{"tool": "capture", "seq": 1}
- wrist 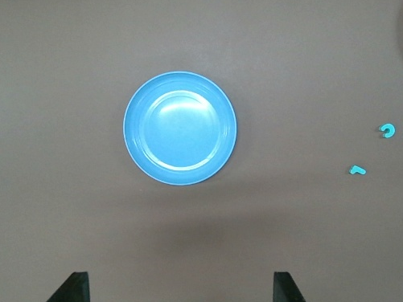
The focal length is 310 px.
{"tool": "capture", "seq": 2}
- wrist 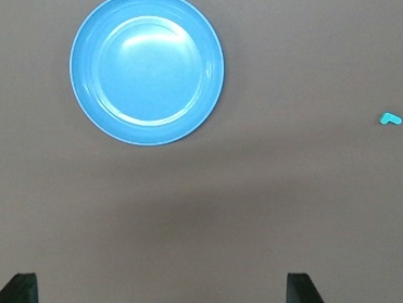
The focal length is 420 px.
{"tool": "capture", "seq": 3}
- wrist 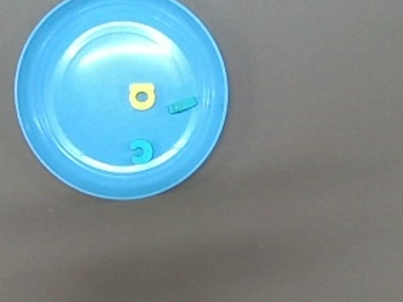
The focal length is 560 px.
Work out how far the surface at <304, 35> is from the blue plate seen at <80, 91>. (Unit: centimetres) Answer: 22.0 cm
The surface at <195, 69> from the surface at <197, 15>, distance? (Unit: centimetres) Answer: 5.1 cm
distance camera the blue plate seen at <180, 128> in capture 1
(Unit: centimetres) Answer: 56.1 cm
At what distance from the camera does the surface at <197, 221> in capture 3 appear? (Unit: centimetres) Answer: 56.0 cm
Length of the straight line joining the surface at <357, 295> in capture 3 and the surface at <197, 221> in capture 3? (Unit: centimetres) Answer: 18.7 cm
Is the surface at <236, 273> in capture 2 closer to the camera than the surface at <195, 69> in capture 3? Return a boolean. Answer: False
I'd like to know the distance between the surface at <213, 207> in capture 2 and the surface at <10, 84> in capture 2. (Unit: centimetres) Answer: 32.4 cm
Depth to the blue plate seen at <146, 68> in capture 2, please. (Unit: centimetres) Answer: 54.7 cm
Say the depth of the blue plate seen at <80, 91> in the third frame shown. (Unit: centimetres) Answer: 52.8 cm
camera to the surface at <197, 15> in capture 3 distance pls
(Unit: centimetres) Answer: 53.3 cm
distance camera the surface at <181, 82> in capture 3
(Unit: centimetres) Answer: 53.5 cm
